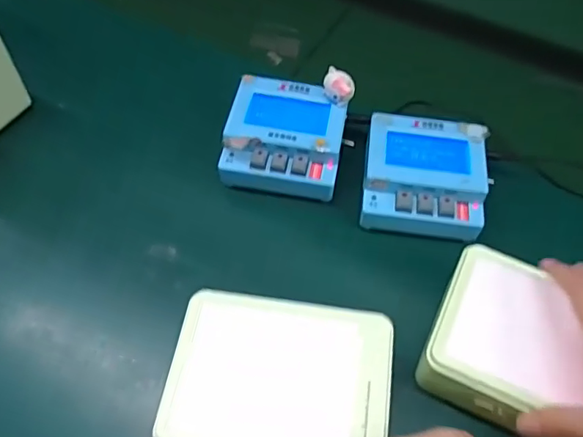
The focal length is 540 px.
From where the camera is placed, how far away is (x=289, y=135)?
469 mm

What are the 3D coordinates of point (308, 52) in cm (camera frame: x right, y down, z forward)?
(2.0, -19.0, 61.9)

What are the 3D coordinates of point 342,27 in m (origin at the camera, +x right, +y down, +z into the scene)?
(0.062, -0.232, 0.655)

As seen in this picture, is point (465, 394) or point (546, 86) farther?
point (546, 86)

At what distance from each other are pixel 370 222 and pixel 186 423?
8.69 inches

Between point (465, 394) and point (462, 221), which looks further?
point (462, 221)

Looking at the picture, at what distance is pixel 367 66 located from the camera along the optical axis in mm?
607

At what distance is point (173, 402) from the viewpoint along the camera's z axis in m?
0.338

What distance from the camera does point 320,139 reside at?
0.463 meters

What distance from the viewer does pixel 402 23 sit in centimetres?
68.2

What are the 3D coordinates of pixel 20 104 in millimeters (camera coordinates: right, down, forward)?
(-255, -108, 527)

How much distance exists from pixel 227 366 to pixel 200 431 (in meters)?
0.042

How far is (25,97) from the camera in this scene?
1.737ft

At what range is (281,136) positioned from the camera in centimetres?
46.9

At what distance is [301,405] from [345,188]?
210 millimetres

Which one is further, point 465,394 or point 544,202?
point 544,202

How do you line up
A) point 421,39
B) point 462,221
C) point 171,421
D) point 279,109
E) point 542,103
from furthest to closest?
point 421,39 → point 542,103 → point 279,109 → point 462,221 → point 171,421

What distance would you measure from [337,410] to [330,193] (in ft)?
0.642

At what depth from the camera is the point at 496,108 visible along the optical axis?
567mm

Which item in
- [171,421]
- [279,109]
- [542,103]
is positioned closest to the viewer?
[171,421]

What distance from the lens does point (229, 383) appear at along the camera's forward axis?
1.136 feet

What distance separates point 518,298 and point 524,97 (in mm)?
317

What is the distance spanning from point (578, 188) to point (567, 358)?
21.8 centimetres
